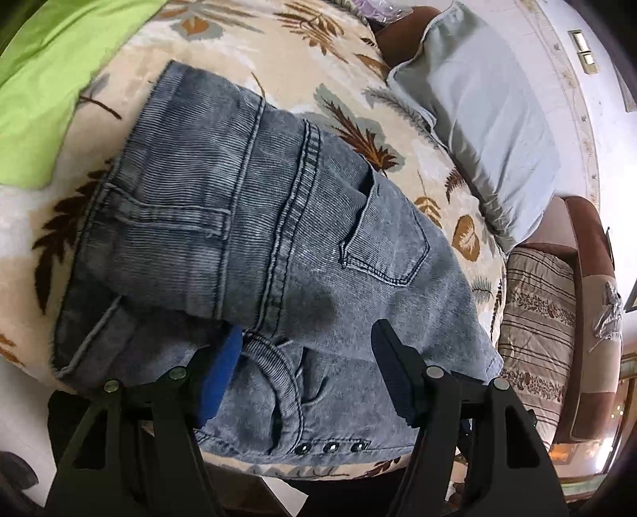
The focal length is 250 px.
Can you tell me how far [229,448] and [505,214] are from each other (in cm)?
69.3

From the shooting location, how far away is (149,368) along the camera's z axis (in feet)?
0.30

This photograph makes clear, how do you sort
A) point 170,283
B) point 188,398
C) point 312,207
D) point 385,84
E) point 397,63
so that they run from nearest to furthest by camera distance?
1. point 188,398
2. point 170,283
3. point 312,207
4. point 385,84
5. point 397,63

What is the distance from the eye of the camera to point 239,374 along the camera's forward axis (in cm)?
11.8

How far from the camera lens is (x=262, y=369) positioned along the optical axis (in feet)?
0.40

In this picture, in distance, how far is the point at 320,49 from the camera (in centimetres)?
24.3

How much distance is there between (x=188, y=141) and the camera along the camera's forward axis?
0.311 ft

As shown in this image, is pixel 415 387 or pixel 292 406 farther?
pixel 292 406

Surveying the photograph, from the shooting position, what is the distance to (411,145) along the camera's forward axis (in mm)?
330

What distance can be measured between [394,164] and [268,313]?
26.0 centimetres

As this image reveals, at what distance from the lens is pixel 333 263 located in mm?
127

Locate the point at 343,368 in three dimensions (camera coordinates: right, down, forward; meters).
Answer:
(0.025, 0.073, 0.150)

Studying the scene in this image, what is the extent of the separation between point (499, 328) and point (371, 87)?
0.69 meters

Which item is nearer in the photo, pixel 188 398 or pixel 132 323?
pixel 188 398

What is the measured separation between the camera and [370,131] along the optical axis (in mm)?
266

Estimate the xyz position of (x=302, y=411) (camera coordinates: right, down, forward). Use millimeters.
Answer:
(-3, 94, 131)

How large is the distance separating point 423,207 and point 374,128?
5.04 inches
